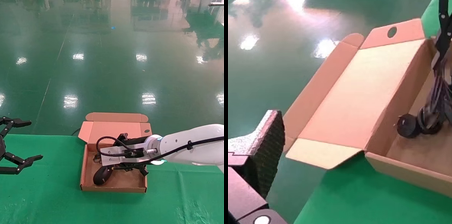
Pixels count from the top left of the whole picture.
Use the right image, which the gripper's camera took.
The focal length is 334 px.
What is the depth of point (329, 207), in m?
0.493
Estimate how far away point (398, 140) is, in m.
0.521
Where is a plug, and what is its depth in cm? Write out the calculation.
Location: (405, 124)
Edge pixels: (403, 114), (411, 137)
Span in the image = sqrt((411 - 403)^2 + (137 - 114)^2) = 24 px
Actual span ≈ 3.7 cm
Depth = focal length * actual span / span in the image = 334 * 3.7 / 24 = 51.5 cm
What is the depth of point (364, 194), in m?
0.487
